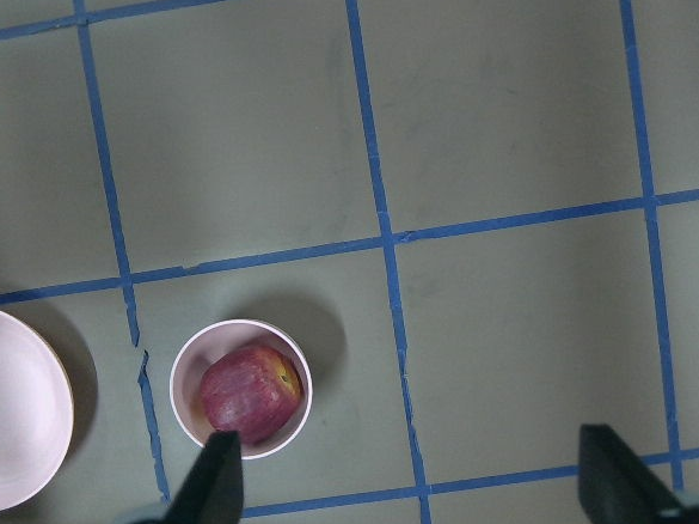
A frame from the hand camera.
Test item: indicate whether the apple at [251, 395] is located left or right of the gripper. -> left
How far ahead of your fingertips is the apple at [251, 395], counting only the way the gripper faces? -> about 11.6 in
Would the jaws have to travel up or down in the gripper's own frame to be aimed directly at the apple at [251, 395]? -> down
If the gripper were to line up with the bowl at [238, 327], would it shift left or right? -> left
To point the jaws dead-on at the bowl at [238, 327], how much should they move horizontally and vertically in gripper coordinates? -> left: 5.2 in; down: 2.3 in
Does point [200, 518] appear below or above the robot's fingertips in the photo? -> below
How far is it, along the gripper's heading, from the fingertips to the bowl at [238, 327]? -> about 13.5 in
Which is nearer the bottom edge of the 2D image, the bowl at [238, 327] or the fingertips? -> the fingertips
